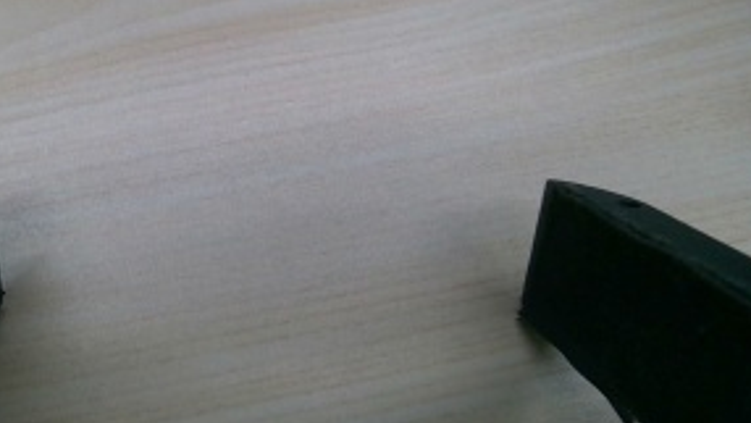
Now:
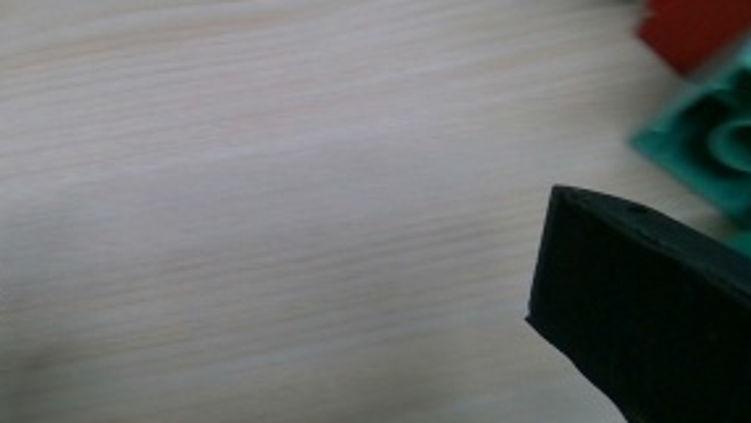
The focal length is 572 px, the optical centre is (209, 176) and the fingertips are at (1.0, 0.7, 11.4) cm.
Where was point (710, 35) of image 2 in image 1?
out of view
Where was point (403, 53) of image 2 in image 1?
[556, 36]
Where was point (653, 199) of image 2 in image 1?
out of view
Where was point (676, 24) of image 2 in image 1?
out of view
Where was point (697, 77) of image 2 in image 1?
out of view
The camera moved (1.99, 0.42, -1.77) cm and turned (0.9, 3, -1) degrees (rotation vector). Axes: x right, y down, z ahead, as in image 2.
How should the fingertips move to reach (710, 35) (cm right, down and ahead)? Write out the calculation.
Same point in image 1: out of view, so can't triangulate
Depth ≈ 13.6 cm
Right of the camera = (x − centre x) × depth ÷ focal length = (710 − 209) × 13.6 ÷ 572 = 11.9 cm
Down from the camera = (y − centre y) × depth ÷ focal length = (35 − 176) × 13.6 ÷ 572 = -3.4 cm
From the fingertips = (right, down, depth) − fingertips = (11.9, -3.4, 13.6) − (1.0, 0.7, 11.4) = (10.9, -4.1, 2.2) cm
Is that point where the fingertips would close? no
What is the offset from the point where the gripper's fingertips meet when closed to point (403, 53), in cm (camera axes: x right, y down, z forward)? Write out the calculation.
Same point in image 1: (556, 36)
Lens distortion: small
Corrected for the turn = (556, 36) rotated by (-0.9, -3, 1) degrees = (517, 55)
Shift in x = 517 − 403 = 114 px
Pixels from centre = 517 − 209 = 308 px
Depth = (focal length × move right − pixels from centre × move ahead) ÷ shift = (572 × 1.99 − 308 × (-1.77)) ÷ 114 = (1138.28 − (-545.16)) ÷ 114 = 1683.44 ÷ 114 = 14.8 cm
Right of the camera = (x − centre x) × depth ÷ focal length = (403 − 209) × 14.8 ÷ 572 = 5.0 cm
Down from the camera = (y − centre y) × depth ÷ focal length = (53 − 176) × 14.8 ÷ 572 = -3.2 cm
From the fingertips = (right, down, depth) − fingertips = (5.0, -3.2, 14.8) − (1.0, 0.7, 11.4) = (4.0, -3.9, 3.4) cm
Is that point where the fingertips would close? no
